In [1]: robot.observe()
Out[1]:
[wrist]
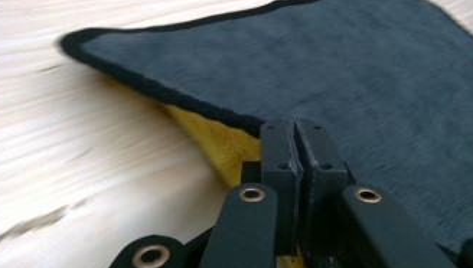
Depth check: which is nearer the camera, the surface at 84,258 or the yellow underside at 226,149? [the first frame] surface at 84,258
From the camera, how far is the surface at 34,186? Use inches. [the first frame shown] 5.3
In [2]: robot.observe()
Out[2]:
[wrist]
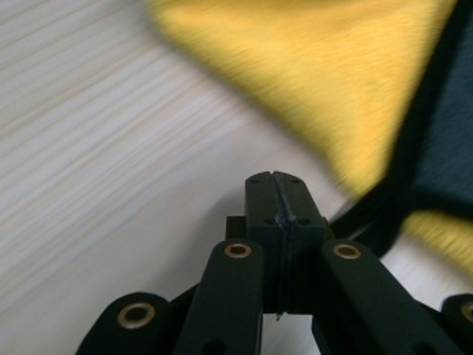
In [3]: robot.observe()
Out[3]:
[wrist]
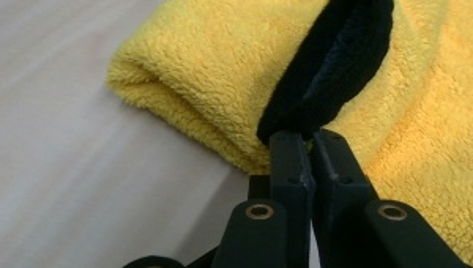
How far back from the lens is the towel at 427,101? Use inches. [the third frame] 5.2
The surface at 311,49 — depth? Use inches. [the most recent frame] 4.9
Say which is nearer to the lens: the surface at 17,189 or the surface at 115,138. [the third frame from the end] surface at 17,189
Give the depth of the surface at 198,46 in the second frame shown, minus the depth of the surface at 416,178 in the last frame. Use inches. 1.3
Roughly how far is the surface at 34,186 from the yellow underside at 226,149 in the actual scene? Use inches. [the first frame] 3.2
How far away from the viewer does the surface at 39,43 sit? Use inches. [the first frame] 7.3
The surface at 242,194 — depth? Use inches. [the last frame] 4.7
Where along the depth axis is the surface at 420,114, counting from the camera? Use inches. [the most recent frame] 5.0
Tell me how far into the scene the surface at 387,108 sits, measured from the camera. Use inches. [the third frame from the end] 8.3
